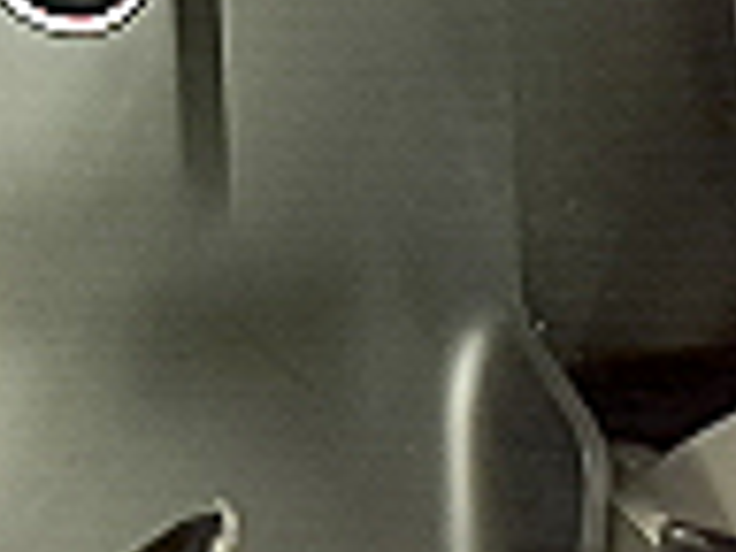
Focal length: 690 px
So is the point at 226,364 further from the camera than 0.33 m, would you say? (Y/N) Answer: N.
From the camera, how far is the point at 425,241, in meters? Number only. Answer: 0.274
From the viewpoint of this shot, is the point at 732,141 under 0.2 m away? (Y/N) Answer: N.
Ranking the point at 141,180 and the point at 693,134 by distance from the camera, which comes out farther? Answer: point at 693,134
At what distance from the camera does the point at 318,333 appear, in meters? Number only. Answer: 0.257
